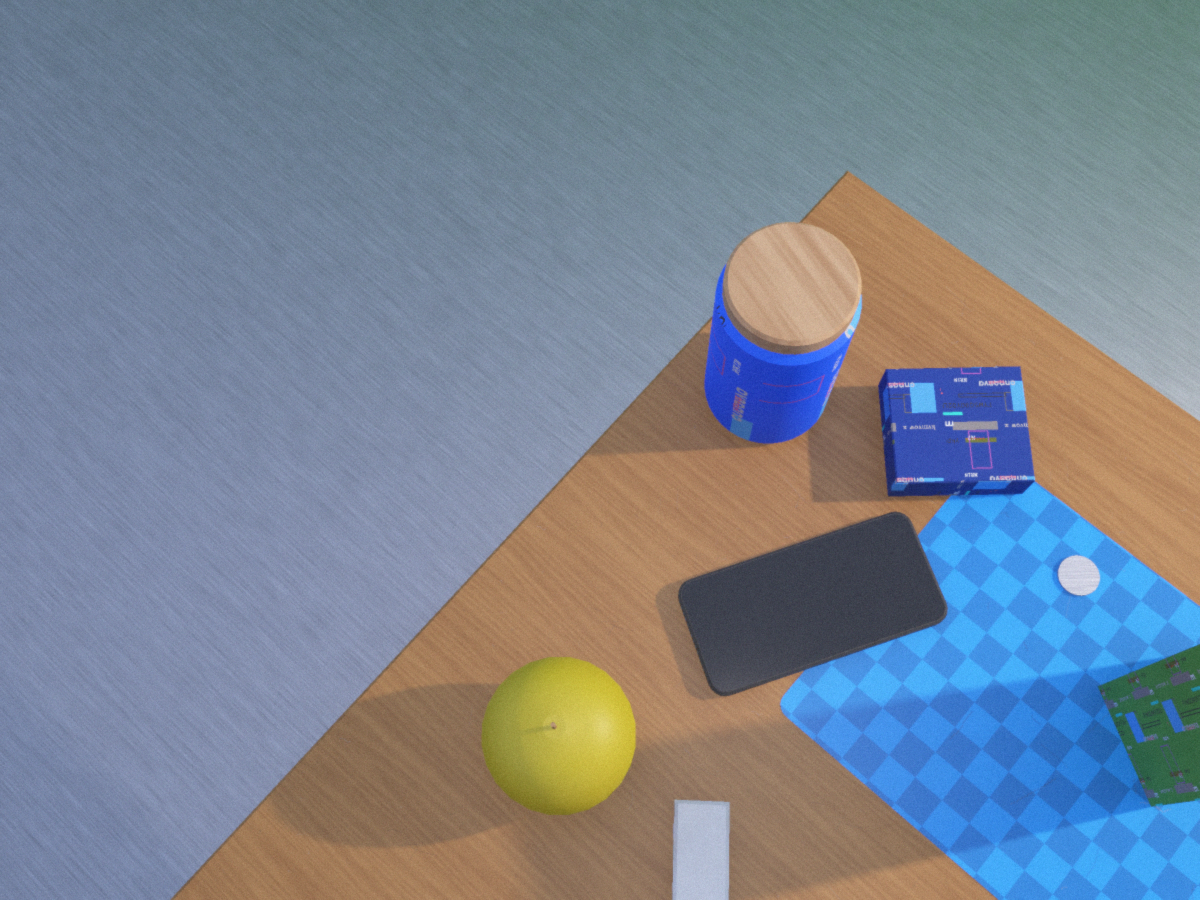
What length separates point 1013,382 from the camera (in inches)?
28.94

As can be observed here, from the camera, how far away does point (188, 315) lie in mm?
1784

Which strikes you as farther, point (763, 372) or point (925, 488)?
point (925, 488)

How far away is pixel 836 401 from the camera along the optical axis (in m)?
0.764

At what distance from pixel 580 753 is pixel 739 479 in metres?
0.205

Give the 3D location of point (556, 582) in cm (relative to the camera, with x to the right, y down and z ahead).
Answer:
(-2.6, 7.8, 73.3)

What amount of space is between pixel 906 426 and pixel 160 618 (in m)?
1.212

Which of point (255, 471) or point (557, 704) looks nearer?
point (557, 704)

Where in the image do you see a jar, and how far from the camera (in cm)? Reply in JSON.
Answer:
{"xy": [780, 330], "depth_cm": 62.1}

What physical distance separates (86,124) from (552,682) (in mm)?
1587

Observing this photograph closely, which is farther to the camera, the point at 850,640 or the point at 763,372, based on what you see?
the point at 850,640

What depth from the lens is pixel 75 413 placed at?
5.711ft

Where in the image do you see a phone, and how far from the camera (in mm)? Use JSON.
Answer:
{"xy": [811, 603], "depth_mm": 716}

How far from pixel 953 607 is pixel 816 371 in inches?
6.90

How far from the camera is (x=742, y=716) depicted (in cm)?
70.5

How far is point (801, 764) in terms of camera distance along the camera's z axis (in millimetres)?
695

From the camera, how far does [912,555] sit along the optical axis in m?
0.723

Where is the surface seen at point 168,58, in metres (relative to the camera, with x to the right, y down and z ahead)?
(-0.669, -0.607, 1.929)

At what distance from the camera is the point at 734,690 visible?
0.701 metres
